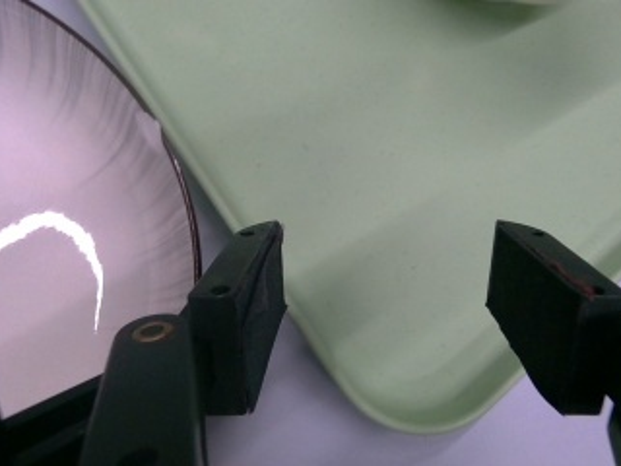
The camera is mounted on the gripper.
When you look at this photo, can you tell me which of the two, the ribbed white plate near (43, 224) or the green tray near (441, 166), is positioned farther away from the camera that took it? the green tray
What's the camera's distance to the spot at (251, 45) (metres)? 0.160 metres
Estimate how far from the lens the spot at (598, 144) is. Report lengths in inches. 7.0 inches
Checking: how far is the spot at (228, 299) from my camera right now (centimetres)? 7.1 centimetres
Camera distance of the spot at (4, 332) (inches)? 4.7 inches
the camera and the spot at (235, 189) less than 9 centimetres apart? nope
